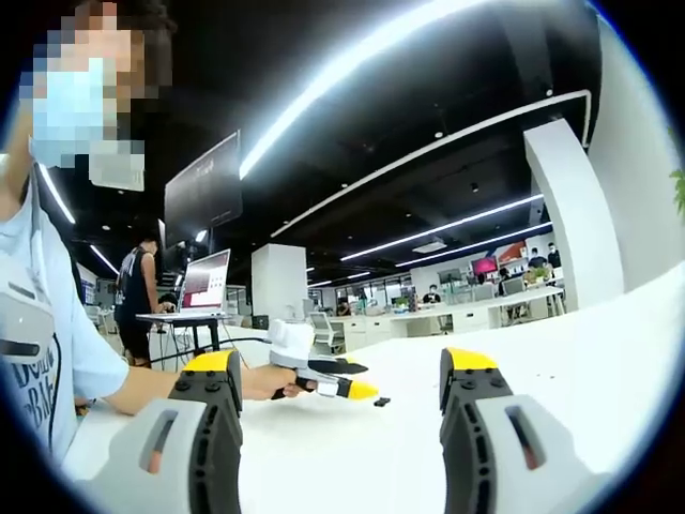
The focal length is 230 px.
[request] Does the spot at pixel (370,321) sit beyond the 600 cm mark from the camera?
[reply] no
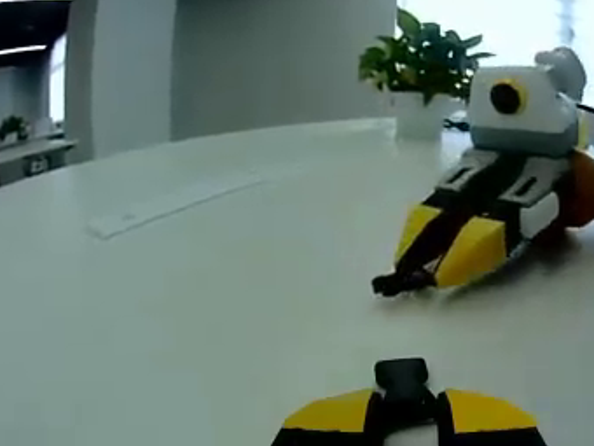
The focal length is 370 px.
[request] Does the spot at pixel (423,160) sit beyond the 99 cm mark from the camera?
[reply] no
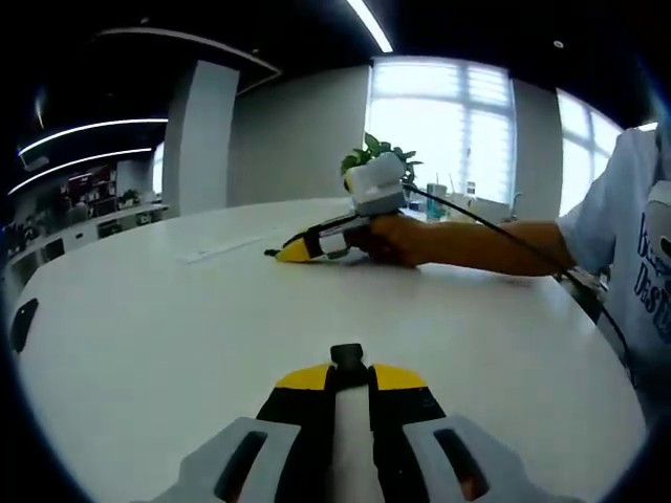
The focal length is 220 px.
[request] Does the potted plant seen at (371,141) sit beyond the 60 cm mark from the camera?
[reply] yes
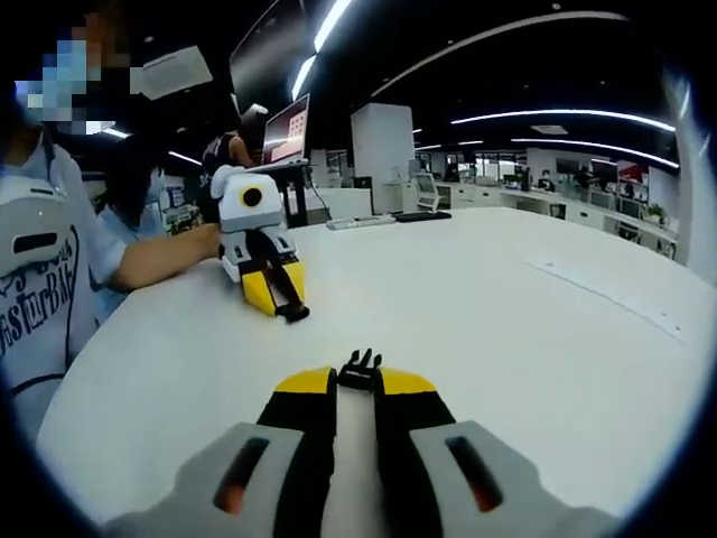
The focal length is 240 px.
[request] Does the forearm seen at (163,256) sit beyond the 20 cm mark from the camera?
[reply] yes
